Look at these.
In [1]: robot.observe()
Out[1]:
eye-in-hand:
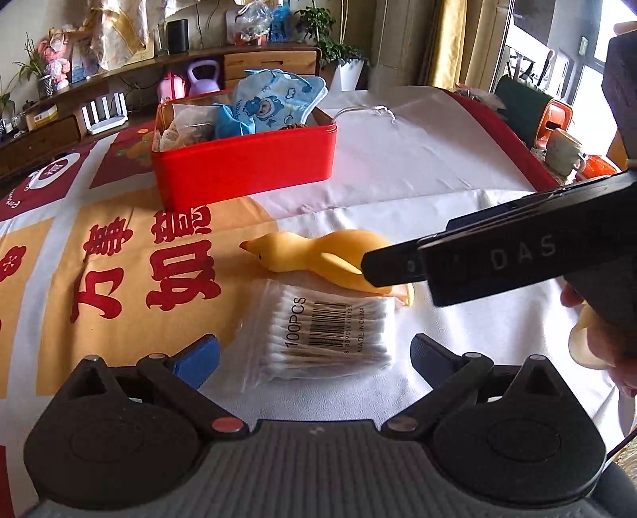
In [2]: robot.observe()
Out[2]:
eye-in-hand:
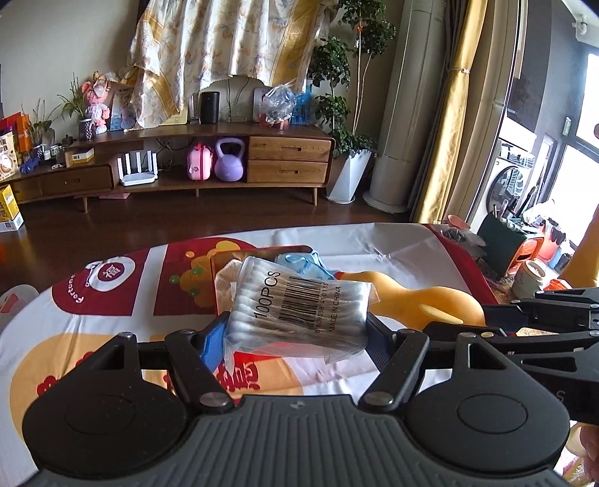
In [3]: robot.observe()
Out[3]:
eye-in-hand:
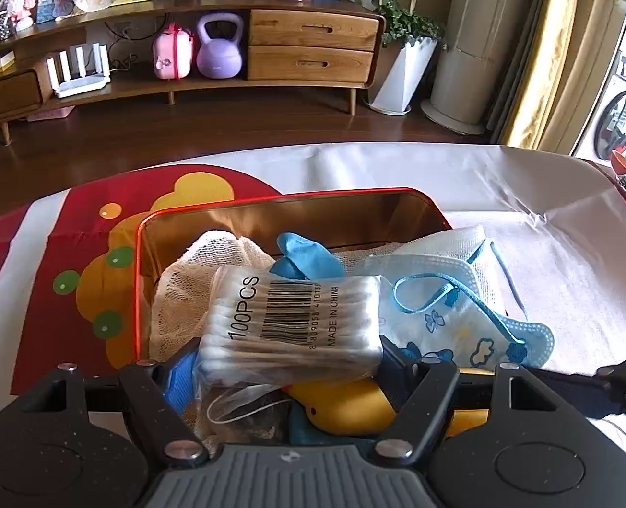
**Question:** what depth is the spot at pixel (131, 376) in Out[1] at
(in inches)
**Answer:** Around 3.2 in.

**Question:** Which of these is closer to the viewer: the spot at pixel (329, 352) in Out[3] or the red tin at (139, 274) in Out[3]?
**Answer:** It's the spot at pixel (329, 352) in Out[3].

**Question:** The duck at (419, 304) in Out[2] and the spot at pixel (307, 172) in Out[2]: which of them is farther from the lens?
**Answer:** The spot at pixel (307, 172) in Out[2] is further.

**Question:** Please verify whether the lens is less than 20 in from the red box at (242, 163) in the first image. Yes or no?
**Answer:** yes

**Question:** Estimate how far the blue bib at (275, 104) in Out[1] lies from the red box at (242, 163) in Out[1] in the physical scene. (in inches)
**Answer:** Roughly 3.3 in in a straight line.

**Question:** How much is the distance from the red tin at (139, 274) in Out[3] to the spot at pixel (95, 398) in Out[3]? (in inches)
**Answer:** Roughly 3.4 in in a straight line.

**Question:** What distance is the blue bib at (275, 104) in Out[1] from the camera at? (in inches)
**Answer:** Close to 11.0 in.

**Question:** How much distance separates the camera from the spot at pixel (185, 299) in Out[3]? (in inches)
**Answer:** Roughly 7.5 in.

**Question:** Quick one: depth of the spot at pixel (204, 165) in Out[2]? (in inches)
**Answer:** Close to 60.4 in.

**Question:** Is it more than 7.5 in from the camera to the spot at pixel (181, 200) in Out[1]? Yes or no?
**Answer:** yes

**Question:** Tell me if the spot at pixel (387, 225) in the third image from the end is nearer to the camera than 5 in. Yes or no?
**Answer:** no

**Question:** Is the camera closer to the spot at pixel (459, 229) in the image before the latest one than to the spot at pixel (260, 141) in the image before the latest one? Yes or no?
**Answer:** yes

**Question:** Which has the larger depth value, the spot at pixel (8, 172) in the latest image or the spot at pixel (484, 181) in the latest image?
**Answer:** The spot at pixel (8, 172) in the latest image is the farther one.

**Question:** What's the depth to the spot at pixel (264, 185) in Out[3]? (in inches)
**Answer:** I'd estimate 12.1 in.

